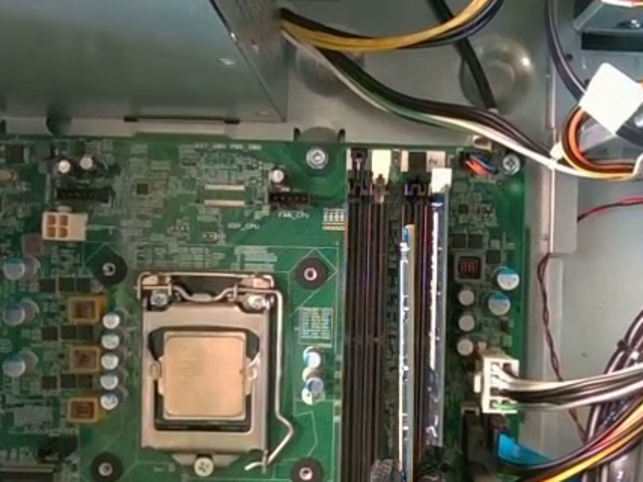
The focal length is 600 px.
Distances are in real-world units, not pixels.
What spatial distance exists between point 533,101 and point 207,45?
0.141 meters

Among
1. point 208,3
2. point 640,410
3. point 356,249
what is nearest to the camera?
point 208,3

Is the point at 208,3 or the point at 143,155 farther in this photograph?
the point at 143,155

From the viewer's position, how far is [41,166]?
234 millimetres

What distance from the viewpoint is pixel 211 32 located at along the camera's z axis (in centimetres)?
13.8

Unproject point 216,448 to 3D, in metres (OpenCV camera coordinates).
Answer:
(-0.039, 0.077, 0.224)

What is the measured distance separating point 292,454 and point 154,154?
0.409 ft

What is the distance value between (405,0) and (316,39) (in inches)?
2.03

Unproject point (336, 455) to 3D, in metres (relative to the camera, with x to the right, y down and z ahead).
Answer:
(0.006, 0.081, 0.224)

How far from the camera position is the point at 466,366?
8.43 inches

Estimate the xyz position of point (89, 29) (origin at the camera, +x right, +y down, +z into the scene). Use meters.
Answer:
(-0.053, -0.048, 0.141)

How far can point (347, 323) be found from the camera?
0.221 metres

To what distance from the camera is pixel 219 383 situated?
222 mm

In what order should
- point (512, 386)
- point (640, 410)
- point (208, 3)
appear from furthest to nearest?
point (512, 386), point (640, 410), point (208, 3)

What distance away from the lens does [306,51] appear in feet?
0.777

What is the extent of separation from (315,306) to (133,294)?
0.068m

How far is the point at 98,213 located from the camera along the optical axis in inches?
9.14

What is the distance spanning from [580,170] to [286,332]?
0.122m

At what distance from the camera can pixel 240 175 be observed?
229 mm

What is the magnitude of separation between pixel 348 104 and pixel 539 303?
0.359 ft

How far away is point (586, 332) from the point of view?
23.6 cm

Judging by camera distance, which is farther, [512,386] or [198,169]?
[198,169]

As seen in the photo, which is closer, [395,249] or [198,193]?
[395,249]
